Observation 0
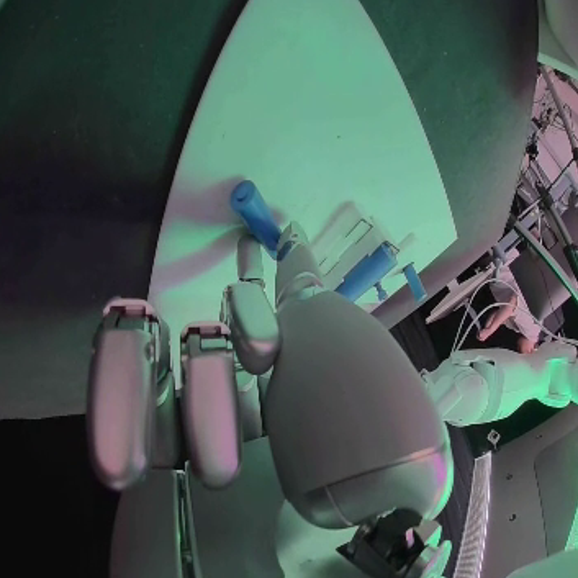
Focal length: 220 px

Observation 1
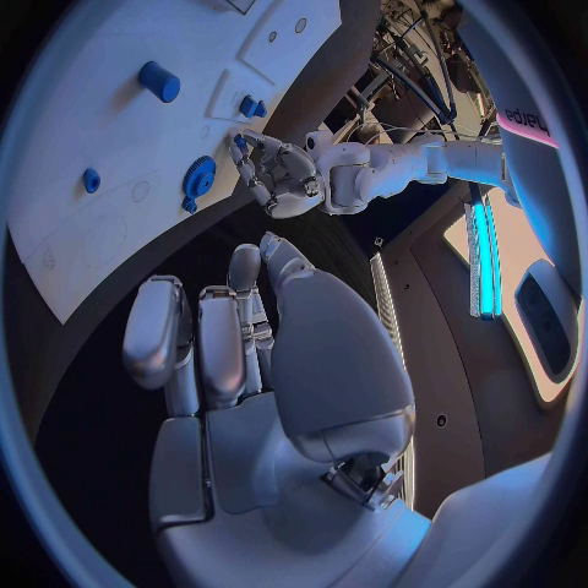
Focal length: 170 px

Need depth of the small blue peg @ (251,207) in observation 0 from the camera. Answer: 10.3 cm
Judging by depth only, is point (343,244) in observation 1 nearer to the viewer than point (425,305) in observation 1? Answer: Nope
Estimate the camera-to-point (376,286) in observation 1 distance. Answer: 227.1 cm
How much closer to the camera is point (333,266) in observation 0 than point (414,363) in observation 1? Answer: 112.9 cm
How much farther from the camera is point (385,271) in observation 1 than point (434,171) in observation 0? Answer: 210.4 cm
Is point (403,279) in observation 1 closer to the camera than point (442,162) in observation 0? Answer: Nope
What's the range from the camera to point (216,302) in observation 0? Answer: 17.6 cm
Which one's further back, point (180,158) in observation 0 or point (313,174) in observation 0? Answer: Point (313,174) in observation 0
